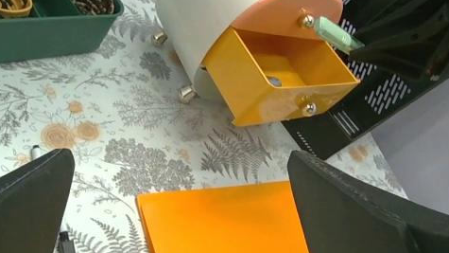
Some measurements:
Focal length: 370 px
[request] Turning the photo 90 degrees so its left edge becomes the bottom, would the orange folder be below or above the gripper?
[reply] Above.
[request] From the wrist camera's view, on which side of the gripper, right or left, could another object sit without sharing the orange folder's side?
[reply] Left.
